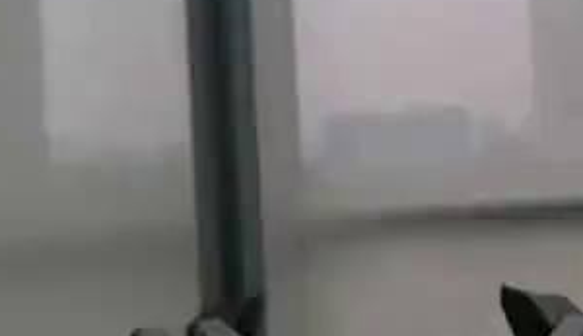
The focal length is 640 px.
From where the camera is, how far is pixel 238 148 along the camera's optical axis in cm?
97.0

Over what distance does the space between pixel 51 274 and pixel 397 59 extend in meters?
0.630

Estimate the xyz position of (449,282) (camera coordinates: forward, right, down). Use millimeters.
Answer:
(884, 225, 162)

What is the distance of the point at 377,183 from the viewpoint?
35.84 inches

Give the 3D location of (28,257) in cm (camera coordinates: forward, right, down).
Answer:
(104.2, -41.1, 14.0)

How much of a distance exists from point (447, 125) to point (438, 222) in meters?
0.138

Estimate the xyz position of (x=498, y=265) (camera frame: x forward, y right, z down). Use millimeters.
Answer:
(864, 289, 135)

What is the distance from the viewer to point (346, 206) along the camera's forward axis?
0.924 metres

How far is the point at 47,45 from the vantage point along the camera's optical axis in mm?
1027

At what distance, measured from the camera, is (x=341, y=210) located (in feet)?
3.042

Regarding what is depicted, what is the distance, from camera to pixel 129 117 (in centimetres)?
100.0

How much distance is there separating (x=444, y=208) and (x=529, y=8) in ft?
0.995

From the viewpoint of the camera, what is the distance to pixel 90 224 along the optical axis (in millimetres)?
1018

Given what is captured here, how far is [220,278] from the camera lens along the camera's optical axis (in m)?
0.968

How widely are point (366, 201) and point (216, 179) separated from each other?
23.1 cm

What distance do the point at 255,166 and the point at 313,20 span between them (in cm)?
23.3

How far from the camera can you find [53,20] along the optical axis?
102.3cm

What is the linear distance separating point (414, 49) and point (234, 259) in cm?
40.8
